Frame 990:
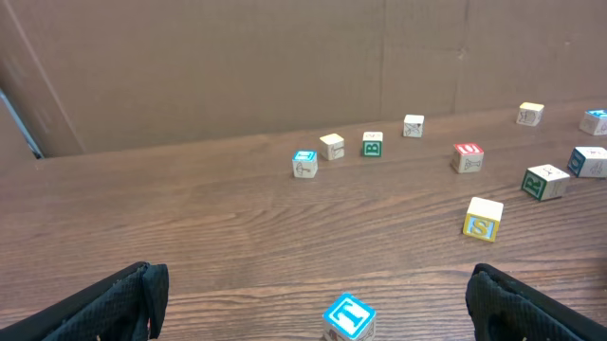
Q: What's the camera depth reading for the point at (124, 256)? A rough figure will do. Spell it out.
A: thirty-six centimetres
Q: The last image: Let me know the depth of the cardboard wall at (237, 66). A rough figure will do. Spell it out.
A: fifty-eight centimetres
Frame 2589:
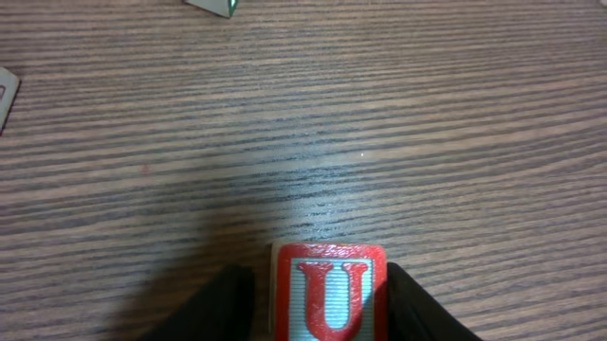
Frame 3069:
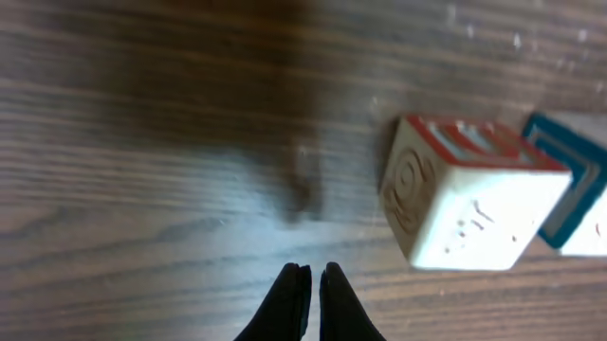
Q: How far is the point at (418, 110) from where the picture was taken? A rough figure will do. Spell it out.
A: nine centimetres
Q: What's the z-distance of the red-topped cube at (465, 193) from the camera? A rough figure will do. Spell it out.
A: seven centimetres
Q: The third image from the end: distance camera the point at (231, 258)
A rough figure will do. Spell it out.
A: thirty-four centimetres
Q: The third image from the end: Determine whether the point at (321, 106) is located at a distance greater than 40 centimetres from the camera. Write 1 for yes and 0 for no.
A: 1
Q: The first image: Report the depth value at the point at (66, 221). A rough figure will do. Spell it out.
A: forty-three centimetres
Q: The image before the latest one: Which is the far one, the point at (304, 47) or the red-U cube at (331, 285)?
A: the point at (304, 47)
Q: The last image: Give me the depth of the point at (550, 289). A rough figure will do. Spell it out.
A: fourteen centimetres
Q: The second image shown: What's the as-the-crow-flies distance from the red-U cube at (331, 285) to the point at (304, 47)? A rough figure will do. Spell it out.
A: ten centimetres
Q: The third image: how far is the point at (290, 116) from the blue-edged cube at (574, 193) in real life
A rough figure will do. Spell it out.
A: eight centimetres
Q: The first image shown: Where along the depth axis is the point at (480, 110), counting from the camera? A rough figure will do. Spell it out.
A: sixty-two centimetres
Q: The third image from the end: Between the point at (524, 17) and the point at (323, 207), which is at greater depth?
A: the point at (524, 17)
